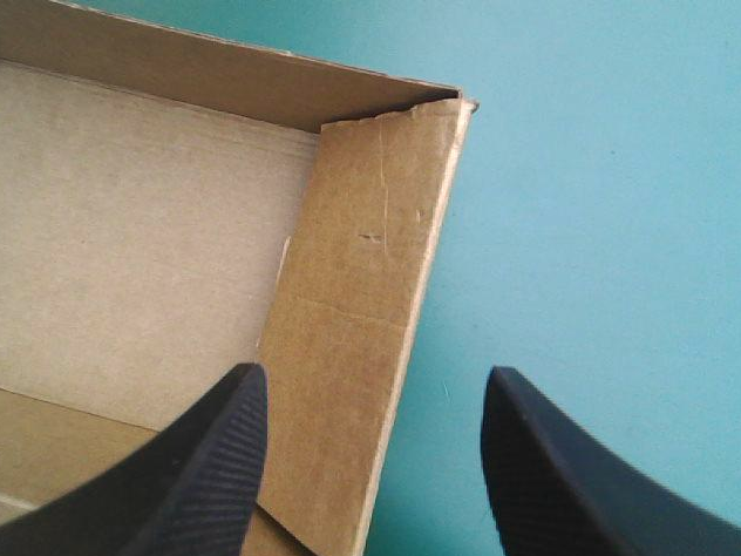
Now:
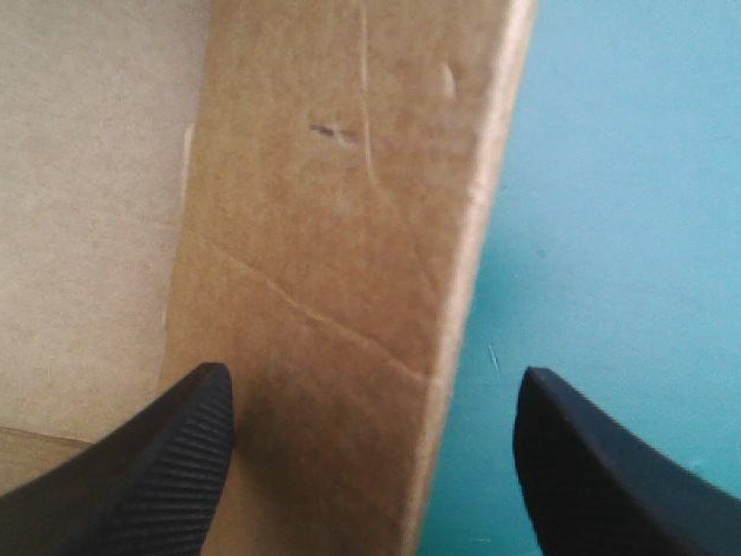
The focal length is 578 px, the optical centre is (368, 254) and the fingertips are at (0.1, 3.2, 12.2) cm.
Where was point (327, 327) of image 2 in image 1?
[361, 320]
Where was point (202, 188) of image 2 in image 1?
[292, 269]
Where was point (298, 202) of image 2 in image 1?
[350, 268]
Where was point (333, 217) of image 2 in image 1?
[367, 272]
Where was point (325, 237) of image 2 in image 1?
[363, 281]
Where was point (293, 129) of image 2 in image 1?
[350, 236]
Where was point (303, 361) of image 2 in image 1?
[347, 338]
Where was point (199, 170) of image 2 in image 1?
[292, 260]
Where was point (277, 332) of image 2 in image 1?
[334, 329]
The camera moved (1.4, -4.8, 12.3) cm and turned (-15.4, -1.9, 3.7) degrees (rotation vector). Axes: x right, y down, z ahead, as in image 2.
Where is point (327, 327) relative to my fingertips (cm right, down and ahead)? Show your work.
In image 1: (361, 320)
Lens distortion: small
Corrected for the turn = (361, 320) rotated by (15.4, 1.9, -3.7) degrees = (380, 163)
Parallax in y = 163 - 327 = -164 px
Pixels from centre = 163 - 254 = -91 px
Depth = (focal length * move down - pixels from centre * move ahead) / parallax = (578 * (-4.8) - (-91) * 12.3) / (-164) = (-2774.4 - (-1119.3)) / (-164) = -1655.1 / (-164) = 10.1 cm
Right of the camera = (x - centre x) * depth / focal length = (327 - 368) * 10.1 / 578 = -0.7 cm
Down from the camera = (y - centre y) * depth / focal length = (327 - 254) * 10.1 / 578 = 1.3 cm
Offset = (right, down, depth) - fingertips = (-0.7, 1.3, 10.1) - (0.1, 3.2, 12.2) = (-0.8, -1.9, -2.1) cm
Would closing now pinch that exact spot? no
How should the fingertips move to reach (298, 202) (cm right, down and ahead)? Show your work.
In image 1: (350, 268)
Lens distortion: small
Corrected for the turn = (350, 268) rotated by (15.4, 1.9, -3.7) degrees = (365, 110)
Parallax in y = 110 - 202 = -92 px
Pixels from centre = 110 - 254 = -144 px
Depth = (focal length * move down - pixels from centre * move ahead) / parallax = (578 * (-4.8) - (-144) * 12.3) / (-92) = (-2774.4 - (-1771.2)) / (-92) = -1003.2 / (-92) = 10.9 cm
Right of the camera = (x - centre x) * depth / focal length = (298 - 368) * 10.9 / 578 = -1.3 cm
Down from the camera = (y - centre y) * depth / focal length = (202 - 254) * 10.9 / 578 = -1.0 cm
Offset = (right, down, depth) - fingertips = (-1.3, -1.0, 10.9) - (0.1, 3.2, 12.2) = (-1.4, -4.2, -1.3) cm
Would closing now pinch that exact spot? no
